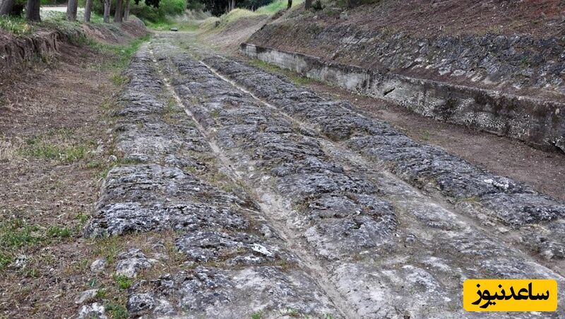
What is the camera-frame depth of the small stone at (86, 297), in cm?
377.3
